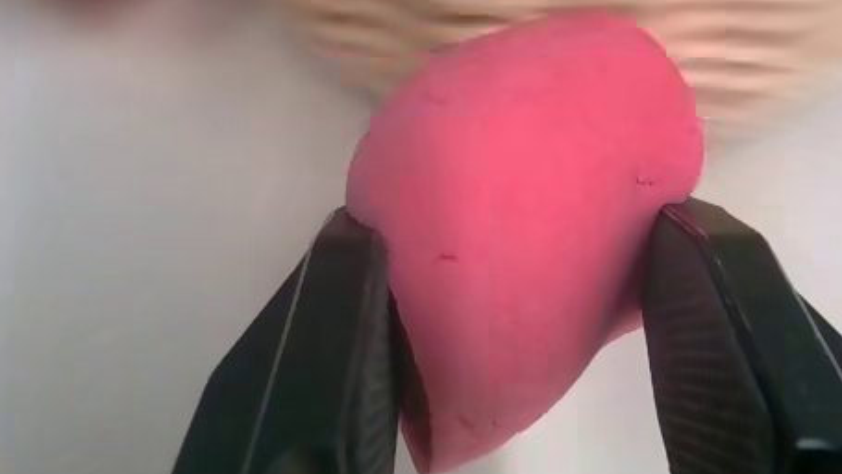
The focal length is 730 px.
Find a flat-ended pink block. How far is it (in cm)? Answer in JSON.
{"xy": [515, 174], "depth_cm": 7.6}
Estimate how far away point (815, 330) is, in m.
0.065
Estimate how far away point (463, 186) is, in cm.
7.5
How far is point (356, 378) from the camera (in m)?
0.062
